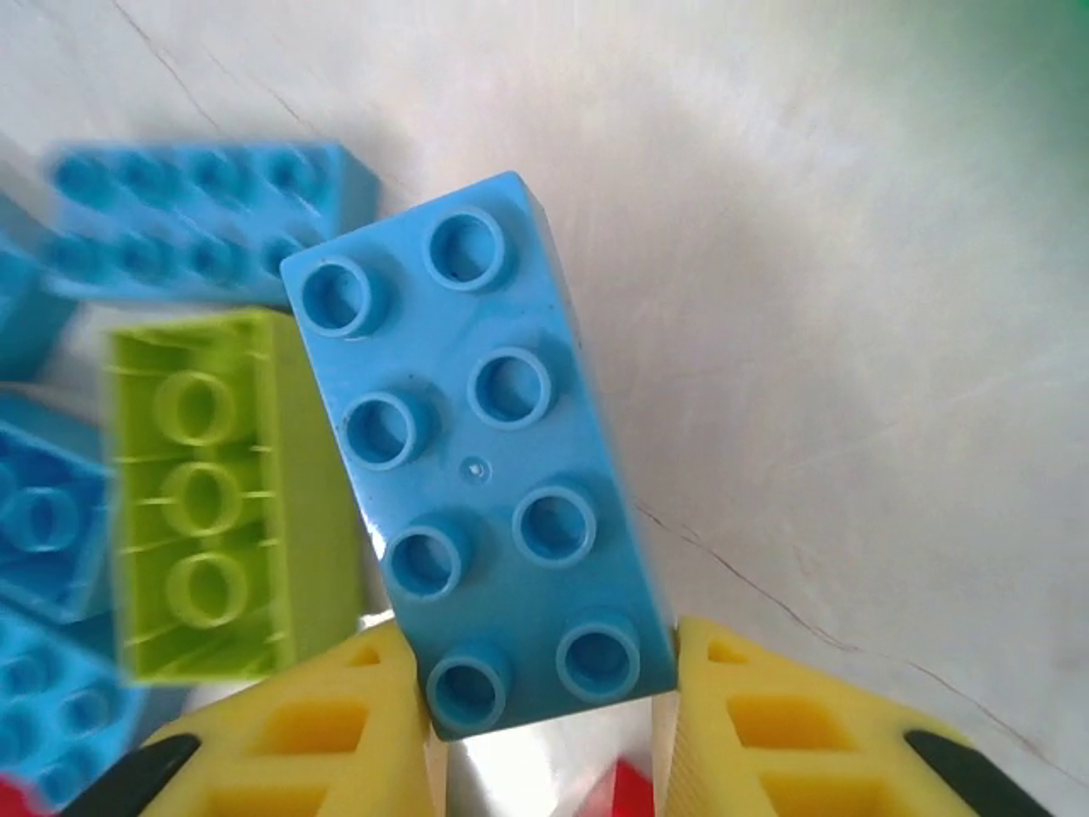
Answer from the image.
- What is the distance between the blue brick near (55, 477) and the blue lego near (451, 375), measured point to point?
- I'd say 10.9cm.
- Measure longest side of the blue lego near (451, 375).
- Estimated 6.2cm.
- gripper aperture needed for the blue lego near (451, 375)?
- It's about 3.1cm across.
